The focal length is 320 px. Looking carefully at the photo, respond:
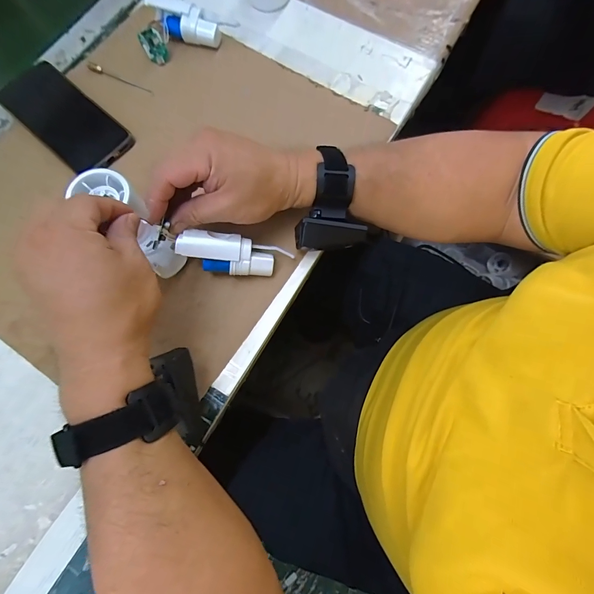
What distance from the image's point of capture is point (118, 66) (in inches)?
15.92

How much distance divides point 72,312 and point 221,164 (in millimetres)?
148

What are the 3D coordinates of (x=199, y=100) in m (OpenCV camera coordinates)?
(-0.124, -0.249, 0.407)

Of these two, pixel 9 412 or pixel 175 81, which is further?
pixel 175 81

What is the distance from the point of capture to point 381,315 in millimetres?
510

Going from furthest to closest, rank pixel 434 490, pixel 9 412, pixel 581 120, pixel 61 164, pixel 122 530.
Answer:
pixel 581 120, pixel 61 164, pixel 9 412, pixel 434 490, pixel 122 530

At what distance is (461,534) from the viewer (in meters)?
0.183

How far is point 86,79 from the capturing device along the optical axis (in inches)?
15.72

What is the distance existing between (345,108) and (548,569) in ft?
1.433

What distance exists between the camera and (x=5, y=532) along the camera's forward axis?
0.918ft

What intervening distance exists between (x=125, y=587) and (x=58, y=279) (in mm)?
177

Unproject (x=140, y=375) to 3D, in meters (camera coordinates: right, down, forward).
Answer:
(-0.106, 0.053, 0.217)

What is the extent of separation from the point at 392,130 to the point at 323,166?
156 millimetres

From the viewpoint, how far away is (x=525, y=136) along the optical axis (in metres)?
0.290

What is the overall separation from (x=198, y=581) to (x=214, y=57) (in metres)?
0.522

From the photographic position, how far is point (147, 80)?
0.403 metres

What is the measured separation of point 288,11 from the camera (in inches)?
16.96

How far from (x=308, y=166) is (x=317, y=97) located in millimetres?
171

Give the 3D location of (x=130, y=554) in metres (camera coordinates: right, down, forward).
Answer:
(-0.093, 0.144, 0.179)

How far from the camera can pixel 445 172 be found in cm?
28.7

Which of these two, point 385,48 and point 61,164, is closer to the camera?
point 61,164

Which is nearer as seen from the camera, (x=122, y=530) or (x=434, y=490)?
(x=122, y=530)

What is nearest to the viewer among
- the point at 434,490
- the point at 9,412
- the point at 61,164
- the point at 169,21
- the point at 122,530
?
the point at 122,530
